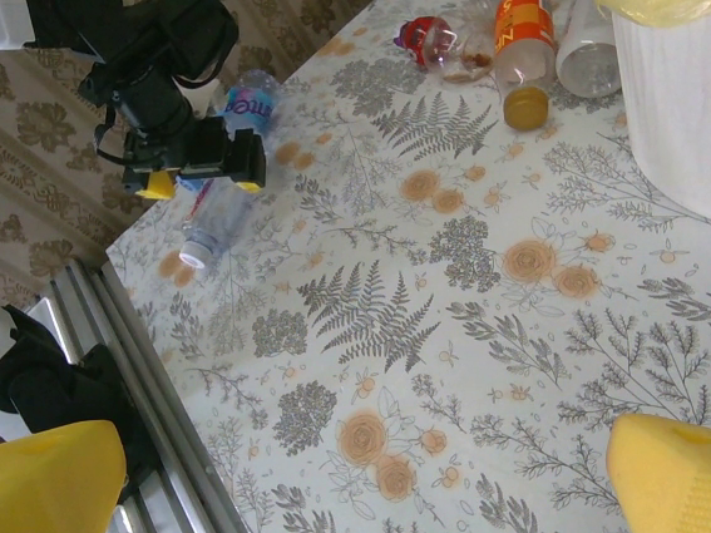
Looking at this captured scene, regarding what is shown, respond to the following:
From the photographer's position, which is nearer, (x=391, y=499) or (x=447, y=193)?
(x=391, y=499)

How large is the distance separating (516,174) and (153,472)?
435 millimetres

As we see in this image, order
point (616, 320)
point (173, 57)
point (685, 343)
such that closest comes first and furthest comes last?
point (685, 343) < point (616, 320) < point (173, 57)

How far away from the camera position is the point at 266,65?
0.78 meters

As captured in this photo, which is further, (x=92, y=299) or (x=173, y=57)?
(x=92, y=299)

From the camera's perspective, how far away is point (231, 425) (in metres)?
0.44

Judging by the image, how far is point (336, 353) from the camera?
43.5cm

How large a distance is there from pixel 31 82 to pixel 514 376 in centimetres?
66.0

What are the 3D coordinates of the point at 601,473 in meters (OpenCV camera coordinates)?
(0.152, 0.128, 0.300)

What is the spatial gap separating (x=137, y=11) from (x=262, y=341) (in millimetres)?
302

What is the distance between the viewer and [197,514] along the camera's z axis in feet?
1.35

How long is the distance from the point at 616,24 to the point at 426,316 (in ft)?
0.81

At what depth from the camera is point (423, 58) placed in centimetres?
56.9

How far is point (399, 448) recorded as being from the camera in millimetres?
365

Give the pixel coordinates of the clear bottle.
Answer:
(211, 218)

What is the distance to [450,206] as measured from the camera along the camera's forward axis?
46.6 cm

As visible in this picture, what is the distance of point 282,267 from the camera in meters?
0.52

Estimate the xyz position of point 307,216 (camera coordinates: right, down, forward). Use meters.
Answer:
(-0.053, -0.056, 0.549)
